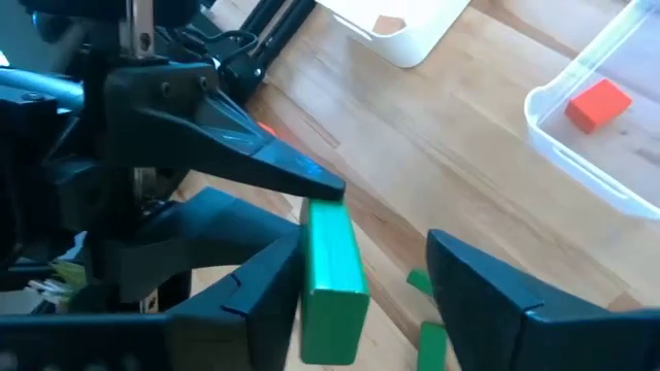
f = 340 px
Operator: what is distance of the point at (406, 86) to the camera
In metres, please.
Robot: 0.391 metres
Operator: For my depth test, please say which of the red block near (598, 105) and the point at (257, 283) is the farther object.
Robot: The red block near (598, 105)
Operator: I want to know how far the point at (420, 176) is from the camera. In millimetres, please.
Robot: 366 millimetres
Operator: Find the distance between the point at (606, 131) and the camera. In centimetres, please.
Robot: 30.1 centimetres
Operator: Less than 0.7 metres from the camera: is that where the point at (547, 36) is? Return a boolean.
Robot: True
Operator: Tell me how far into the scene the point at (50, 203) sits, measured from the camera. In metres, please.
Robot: 0.106 metres
